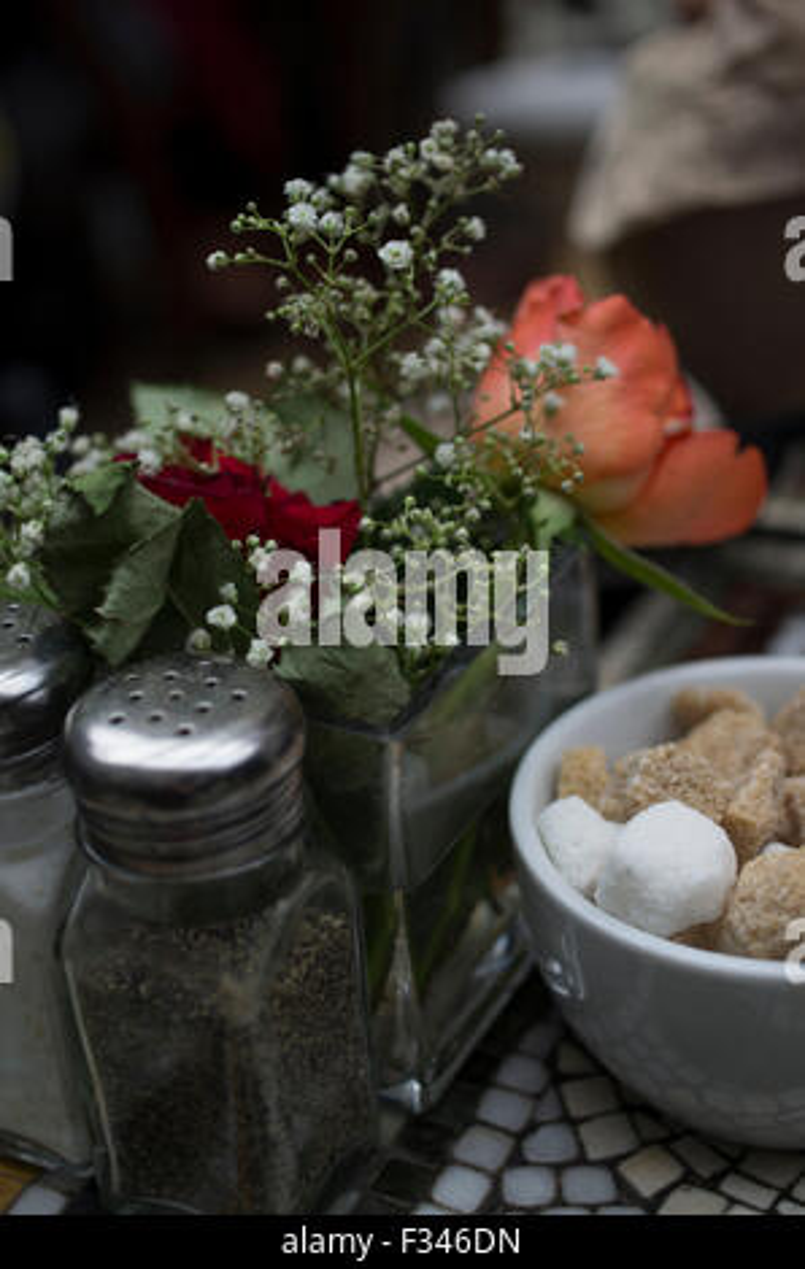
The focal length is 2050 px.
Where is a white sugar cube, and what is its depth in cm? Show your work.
Location: (668, 870)
Edge pixels: (606, 911), (725, 832)
Size in pixels = √((725 - 606)² + (911 - 832)²) = 143 px
Actual size ≈ 2.3 cm
Depth = focal length × actual size / size in pixels = 2050 × 2.3 / 143 = 33.0 cm
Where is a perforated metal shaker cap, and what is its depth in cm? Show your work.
Location: (187, 765)
Edge pixels: (68, 778), (303, 749)
Size in pixels = √((303 - 68)² + (778 - 749)²) = 237 px
Actual size ≈ 3.6 cm
Depth = focal length × actual size / size in pixels = 2050 × 3.6 / 237 = 31.1 cm
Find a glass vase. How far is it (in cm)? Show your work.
Location: (444, 843)
Edge pixels: (390, 1092), (568, 552)
Size in pixels = √((568 - 390)² + (1092 - 552)²) = 569 px
Actual size ≈ 10.2 cm
Depth = focal length × actual size / size in pixels = 2050 × 10.2 / 569 = 36.7 cm
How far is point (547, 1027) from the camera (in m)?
0.39
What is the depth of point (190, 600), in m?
0.35
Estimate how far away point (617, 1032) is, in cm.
34.4
